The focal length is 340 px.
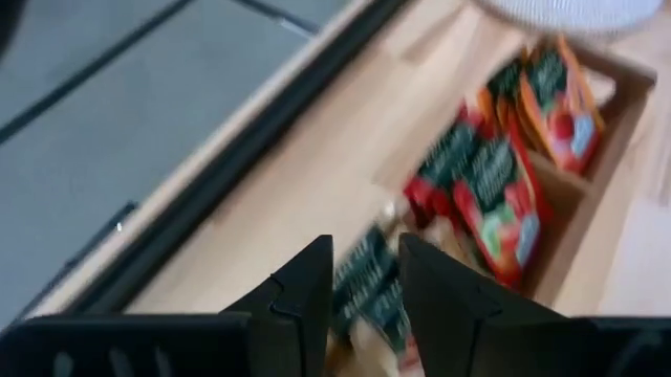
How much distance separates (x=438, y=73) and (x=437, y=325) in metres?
0.25

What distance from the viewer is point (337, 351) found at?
130 millimetres

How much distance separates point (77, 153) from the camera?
1294 millimetres

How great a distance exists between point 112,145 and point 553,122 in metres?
1.50

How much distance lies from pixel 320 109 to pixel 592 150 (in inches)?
7.24

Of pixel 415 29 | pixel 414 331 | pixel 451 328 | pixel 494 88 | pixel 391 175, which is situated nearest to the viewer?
pixel 451 328

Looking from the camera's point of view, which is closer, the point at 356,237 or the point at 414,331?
the point at 414,331

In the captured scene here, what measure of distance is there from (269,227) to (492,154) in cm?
13.9

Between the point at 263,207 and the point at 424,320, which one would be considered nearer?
the point at 424,320

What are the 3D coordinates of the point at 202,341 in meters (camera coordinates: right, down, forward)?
(-0.014, 0.015, 0.035)

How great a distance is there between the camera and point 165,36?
1.59m

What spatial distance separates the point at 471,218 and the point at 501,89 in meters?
0.08

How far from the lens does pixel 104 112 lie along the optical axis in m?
1.38

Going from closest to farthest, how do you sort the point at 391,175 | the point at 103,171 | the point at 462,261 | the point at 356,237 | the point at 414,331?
the point at 414,331
the point at 462,261
the point at 356,237
the point at 391,175
the point at 103,171

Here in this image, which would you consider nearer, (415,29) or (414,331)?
(414,331)

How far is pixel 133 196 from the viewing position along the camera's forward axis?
3.941 ft

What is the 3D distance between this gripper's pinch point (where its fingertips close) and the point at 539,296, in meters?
0.10

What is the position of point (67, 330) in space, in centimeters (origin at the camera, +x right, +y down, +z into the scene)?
(-2.8, 1.4, 3.5)

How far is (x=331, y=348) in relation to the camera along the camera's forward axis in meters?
0.13

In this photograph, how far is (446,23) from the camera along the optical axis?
312 mm

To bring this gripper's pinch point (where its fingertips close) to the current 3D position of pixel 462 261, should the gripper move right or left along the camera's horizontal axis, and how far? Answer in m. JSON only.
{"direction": "right", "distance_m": 0.048}

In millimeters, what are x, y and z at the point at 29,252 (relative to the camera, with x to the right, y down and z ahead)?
(-1028, 202, 1123)

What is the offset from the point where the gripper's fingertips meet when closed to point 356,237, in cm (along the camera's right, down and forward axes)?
(0.2, 1.0, 10.9)

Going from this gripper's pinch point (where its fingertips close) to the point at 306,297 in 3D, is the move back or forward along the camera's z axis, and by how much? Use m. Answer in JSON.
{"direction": "back", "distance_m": 0.044}

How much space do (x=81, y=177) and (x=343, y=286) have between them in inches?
57.59

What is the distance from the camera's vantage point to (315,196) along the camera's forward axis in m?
0.23

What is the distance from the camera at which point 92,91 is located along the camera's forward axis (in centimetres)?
143.8
